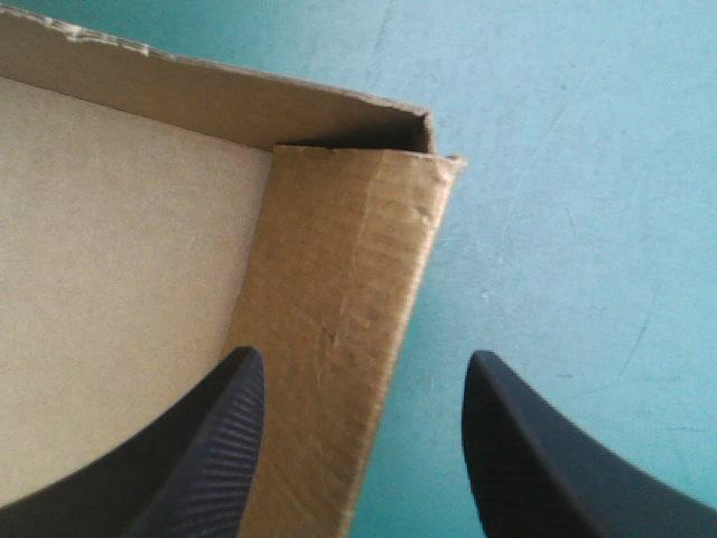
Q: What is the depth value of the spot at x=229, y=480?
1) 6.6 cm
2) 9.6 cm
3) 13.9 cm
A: 2) 9.6 cm
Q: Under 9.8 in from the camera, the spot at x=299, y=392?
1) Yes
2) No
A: 1) Yes
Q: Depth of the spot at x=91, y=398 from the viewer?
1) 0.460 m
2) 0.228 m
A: 2) 0.228 m
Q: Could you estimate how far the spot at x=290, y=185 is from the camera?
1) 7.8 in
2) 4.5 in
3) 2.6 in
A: 1) 7.8 in
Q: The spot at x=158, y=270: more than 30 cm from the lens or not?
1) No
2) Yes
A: 1) No
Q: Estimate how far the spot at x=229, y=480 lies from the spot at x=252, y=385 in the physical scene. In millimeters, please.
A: 18 mm
